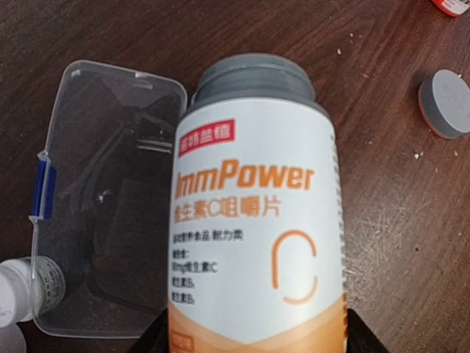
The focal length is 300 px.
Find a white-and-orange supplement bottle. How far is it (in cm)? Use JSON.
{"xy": [258, 308], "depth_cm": 6.0}
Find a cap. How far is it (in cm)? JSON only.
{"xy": [448, 104], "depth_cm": 18.3}
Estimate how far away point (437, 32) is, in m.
0.223
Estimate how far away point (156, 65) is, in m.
0.166
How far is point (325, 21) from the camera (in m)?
0.197
